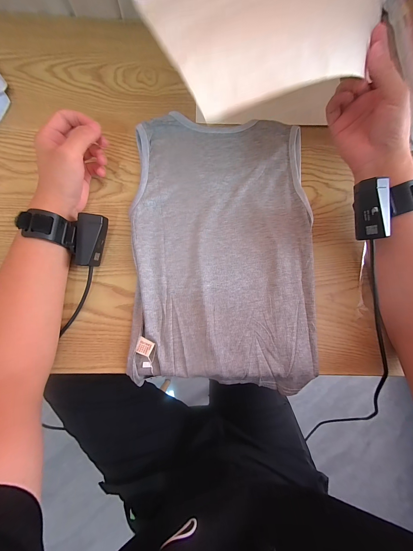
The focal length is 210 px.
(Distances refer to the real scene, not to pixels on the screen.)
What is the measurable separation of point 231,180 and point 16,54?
1.437 feet

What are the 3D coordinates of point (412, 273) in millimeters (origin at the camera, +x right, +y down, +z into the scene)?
(255, -3, 262)

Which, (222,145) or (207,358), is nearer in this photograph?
(207,358)

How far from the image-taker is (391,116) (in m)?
0.24

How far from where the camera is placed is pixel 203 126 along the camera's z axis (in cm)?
34.8

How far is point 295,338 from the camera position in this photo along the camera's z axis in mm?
302

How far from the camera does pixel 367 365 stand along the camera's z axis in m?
0.31

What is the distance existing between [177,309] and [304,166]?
307mm

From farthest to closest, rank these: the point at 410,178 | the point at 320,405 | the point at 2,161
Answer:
the point at 320,405, the point at 2,161, the point at 410,178

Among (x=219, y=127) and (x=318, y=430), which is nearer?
(x=219, y=127)

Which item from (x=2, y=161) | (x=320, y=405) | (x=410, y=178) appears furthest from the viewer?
(x=320, y=405)

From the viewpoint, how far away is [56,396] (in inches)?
16.11

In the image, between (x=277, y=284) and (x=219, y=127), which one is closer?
(x=277, y=284)

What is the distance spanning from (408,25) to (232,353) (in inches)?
21.98

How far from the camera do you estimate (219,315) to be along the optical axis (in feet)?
1.00

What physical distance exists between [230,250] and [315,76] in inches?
8.08

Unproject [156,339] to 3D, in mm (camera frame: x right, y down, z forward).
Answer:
(-68, 88, 289)

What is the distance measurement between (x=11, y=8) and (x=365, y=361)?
83.9 centimetres

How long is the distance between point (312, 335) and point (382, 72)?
320 mm

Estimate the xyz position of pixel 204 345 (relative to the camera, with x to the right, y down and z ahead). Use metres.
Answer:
(-0.002, 0.099, 0.297)

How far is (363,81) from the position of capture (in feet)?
0.80

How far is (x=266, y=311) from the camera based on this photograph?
0.31m

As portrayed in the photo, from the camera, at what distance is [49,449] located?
0.95m
